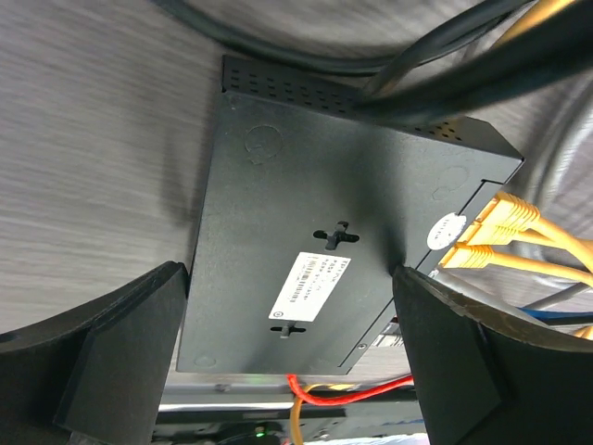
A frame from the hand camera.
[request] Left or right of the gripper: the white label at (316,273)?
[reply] right
